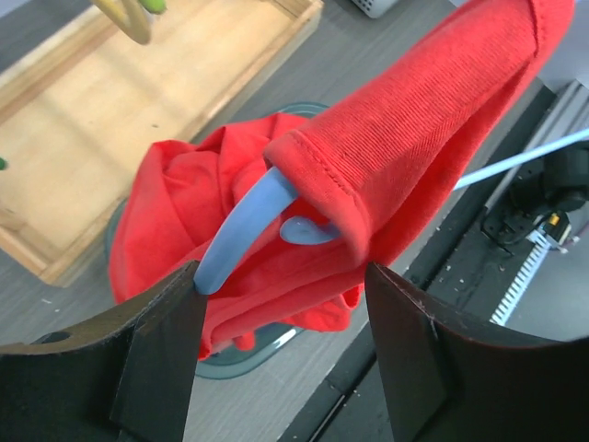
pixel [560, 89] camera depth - 71 cm.
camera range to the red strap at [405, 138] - 11 cm.
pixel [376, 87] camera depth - 12 cm.
